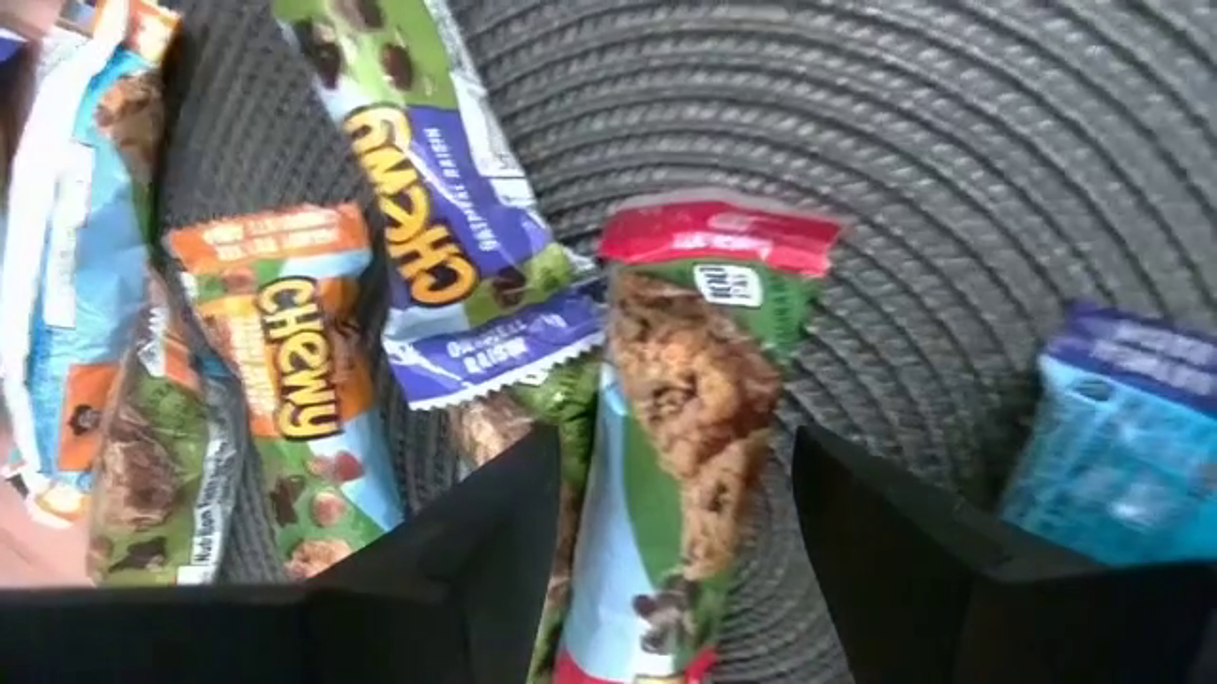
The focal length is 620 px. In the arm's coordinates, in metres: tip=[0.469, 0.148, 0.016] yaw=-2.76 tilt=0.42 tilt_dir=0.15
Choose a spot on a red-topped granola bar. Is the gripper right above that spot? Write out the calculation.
Red-topped granola bar: pixel (689, 388)
Spot straight below the gripper: (678, 447)
Gap right in the picture ≈ 0.004 m
Gap up in the picture ≈ 0.016 m
Picture right, in the arm's axes = (cos(yaw), sin(yaw)) = (cos(-2.76), sin(-2.76)) = (-0.928, -0.372)
Picture up, in the arm's axes = (-sin(yaw), cos(yaw)) = (0.372, -0.928)
Move = gap right × picture right + gap up × picture up = 0.004 × (-0.928, -0.372) + 0.016 × (0.372, -0.928) = (0.002, -0.016) m
Target = tip + move = (0.469, 0.148) + (0.002, -0.016) = (0.471, 0.132) m
Length of the move = √(0.002² + (-0.016)²) = 0.016 m
Lined up (within 0.02 m)? 0.016 < 0.02, so yes
